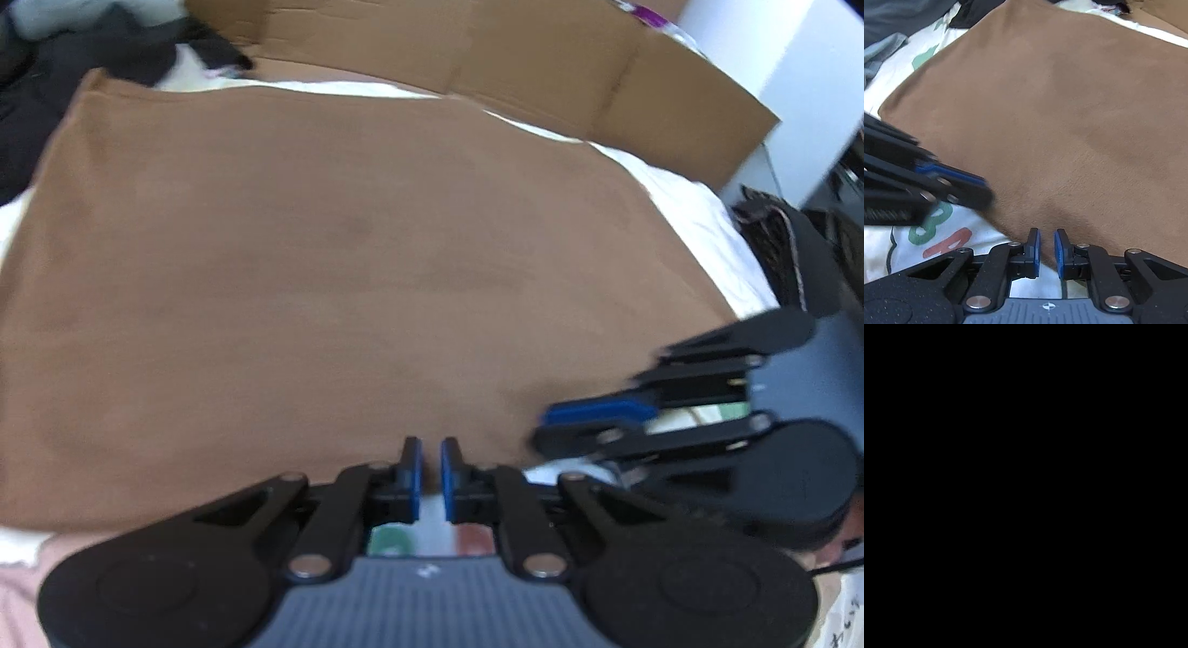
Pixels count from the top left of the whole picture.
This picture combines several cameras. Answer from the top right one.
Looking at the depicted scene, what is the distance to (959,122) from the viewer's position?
9.56 inches

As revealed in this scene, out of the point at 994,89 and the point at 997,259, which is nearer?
the point at 997,259

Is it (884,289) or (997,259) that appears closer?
(884,289)

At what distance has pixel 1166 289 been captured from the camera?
55 mm

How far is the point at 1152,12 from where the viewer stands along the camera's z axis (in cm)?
46.7

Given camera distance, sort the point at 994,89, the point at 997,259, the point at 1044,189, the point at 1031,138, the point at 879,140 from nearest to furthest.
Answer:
the point at 997,259 → the point at 879,140 → the point at 1044,189 → the point at 1031,138 → the point at 994,89

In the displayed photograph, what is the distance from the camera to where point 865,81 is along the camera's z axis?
40.4cm

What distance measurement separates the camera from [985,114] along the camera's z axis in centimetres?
24.4

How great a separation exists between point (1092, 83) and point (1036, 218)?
176mm

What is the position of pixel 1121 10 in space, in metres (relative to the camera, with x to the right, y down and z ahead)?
(0.220, -0.377, 0.457)

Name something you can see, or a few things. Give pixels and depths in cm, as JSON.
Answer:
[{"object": "white printed sheet", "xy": [942, 242], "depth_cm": 17.5}]

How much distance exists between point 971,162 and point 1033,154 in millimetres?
56

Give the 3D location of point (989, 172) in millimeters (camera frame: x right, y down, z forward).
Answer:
(-32, 9, 203)

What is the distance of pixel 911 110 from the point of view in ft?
0.905

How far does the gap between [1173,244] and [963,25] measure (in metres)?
0.520

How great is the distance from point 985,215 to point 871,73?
457 mm

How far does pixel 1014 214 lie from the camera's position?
0.178 m

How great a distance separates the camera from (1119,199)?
17.1 cm
